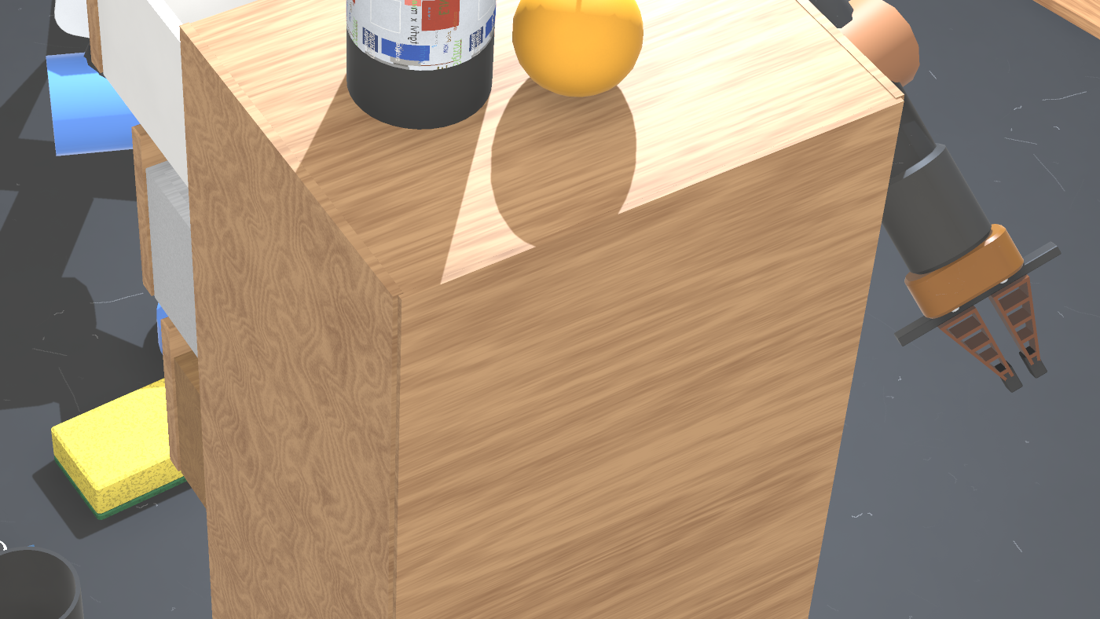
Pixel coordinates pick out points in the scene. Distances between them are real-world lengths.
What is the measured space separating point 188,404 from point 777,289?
1.402 feet

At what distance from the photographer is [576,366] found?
4.887 feet

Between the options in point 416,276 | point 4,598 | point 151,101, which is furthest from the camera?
point 4,598

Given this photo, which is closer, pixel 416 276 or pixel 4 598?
pixel 416 276

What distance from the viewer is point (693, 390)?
1.565 meters

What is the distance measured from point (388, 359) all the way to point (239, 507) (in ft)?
1.137

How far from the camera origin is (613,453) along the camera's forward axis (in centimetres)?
156.2

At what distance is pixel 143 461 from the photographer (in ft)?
6.567

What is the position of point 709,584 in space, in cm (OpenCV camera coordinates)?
(9.6, 16.5, 171.2)

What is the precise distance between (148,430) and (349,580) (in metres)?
0.470

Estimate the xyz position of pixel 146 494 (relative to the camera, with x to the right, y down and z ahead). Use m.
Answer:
(-0.286, 0.131, 2.020)

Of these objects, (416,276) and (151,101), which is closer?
(416,276)

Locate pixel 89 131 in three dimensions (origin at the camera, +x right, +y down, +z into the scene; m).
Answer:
(-0.321, -0.124, 1.985)

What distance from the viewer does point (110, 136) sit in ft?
6.531

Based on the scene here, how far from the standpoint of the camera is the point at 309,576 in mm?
1652

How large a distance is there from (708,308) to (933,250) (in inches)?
9.62

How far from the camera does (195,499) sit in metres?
2.026

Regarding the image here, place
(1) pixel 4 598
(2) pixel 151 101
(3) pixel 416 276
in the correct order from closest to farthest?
(3) pixel 416 276 < (2) pixel 151 101 < (1) pixel 4 598

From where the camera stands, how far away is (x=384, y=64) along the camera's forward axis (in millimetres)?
1434

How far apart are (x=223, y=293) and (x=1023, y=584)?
0.689 metres

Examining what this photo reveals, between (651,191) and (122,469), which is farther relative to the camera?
(122,469)

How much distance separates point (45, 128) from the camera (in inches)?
90.10

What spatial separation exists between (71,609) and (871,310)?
0.686 m
